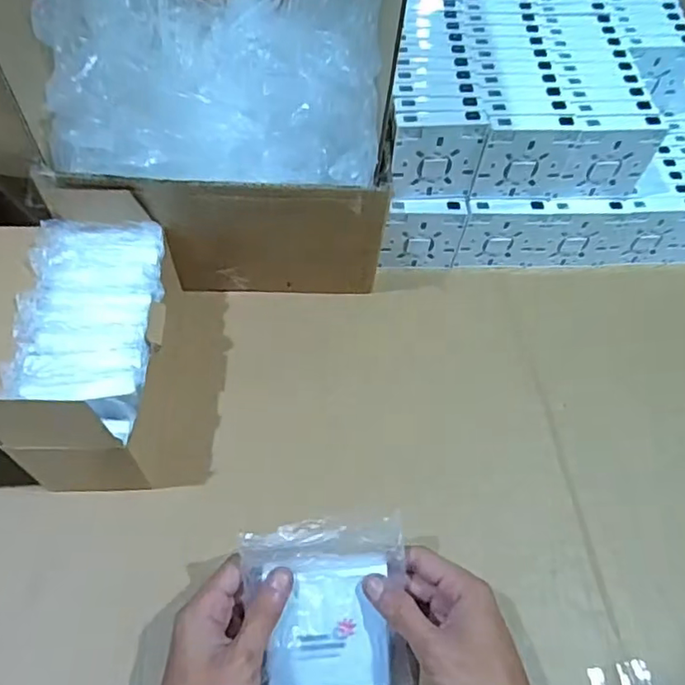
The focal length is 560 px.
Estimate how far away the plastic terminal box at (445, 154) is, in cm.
54.6
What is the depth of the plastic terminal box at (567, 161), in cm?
55.8
